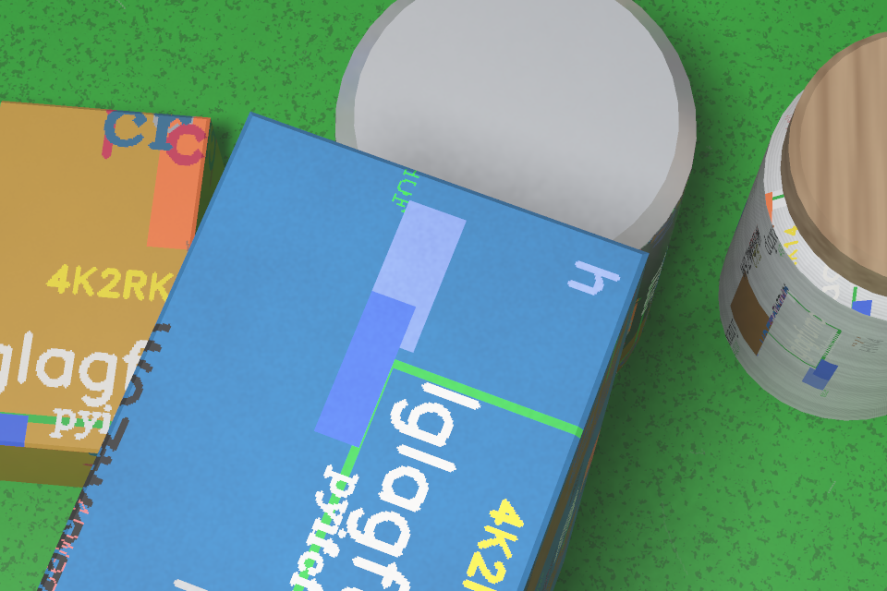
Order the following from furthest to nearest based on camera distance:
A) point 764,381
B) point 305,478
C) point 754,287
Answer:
point 764,381 > point 754,287 > point 305,478

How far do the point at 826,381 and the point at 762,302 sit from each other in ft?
0.09

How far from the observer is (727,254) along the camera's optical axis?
511 millimetres

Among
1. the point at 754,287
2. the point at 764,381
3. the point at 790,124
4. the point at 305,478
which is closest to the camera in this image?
the point at 305,478

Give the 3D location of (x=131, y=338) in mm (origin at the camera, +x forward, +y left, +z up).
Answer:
(481, 72, -10)

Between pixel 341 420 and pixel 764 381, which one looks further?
pixel 764 381

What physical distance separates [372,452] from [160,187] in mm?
225

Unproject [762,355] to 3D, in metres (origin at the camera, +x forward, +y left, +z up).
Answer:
(0.495, -0.076, -0.014)

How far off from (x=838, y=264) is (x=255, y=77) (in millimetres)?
183

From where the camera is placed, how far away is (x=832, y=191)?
422 mm

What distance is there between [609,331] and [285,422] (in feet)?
0.15

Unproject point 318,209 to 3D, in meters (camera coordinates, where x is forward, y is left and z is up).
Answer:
(0.291, 0.018, 0.012)

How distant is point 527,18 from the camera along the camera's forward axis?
16.89 inches

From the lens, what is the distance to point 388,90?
1.392 feet

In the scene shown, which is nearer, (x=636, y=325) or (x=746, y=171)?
(x=636, y=325)

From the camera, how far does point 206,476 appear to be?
0.28 metres

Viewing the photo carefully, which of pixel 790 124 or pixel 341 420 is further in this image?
pixel 790 124

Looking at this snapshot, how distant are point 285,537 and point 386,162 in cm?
5.5

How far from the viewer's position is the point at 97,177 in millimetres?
493

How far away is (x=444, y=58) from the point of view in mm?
426

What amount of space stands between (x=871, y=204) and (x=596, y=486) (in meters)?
0.12

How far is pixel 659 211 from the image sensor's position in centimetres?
41.8

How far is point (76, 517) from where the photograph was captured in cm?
27.8
